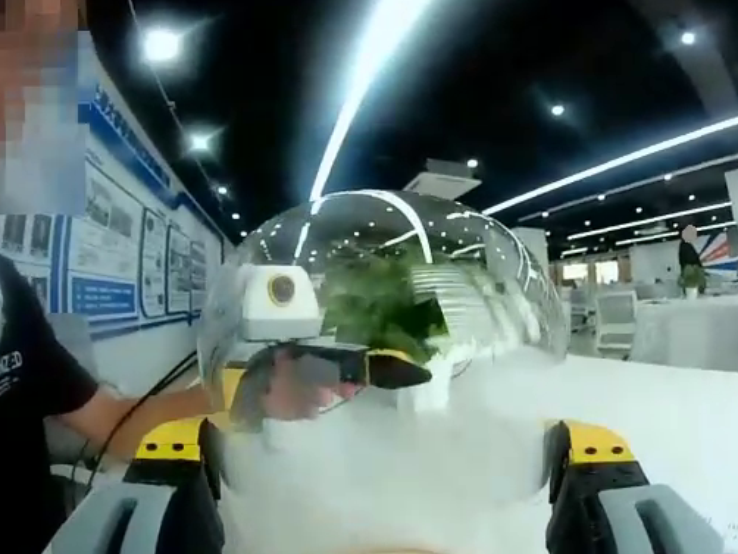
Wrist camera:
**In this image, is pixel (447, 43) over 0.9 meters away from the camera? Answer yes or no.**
yes

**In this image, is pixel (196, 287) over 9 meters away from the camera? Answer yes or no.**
no

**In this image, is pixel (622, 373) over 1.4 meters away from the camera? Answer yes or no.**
no

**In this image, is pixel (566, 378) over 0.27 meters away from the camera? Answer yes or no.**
yes

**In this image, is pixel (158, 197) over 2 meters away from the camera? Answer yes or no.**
yes

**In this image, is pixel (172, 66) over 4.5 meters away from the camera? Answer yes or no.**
no

